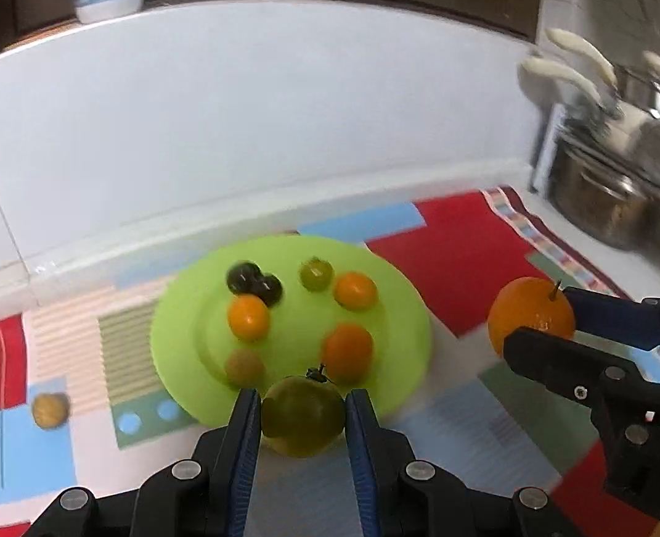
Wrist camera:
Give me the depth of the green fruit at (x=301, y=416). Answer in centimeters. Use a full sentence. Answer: Seen from the camera, the green fruit at (x=301, y=416) lies at a depth of 10.6 cm.
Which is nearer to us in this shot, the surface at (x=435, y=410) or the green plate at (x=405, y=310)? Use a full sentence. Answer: In this photo, of the surface at (x=435, y=410) and the green plate at (x=405, y=310), the one closer to the camera is the surface at (x=435, y=410).
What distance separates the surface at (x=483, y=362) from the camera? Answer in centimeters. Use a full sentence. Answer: From the viewpoint of this photo, the surface at (x=483, y=362) is 28.6 cm away.
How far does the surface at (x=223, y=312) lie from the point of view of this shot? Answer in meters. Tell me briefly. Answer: The surface at (x=223, y=312) is at a depth of 0.302 m.
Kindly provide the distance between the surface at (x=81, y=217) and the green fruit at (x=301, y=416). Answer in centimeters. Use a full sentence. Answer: The distance from the surface at (x=81, y=217) to the green fruit at (x=301, y=416) is 29.0 cm.
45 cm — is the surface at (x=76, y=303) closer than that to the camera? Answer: Yes.
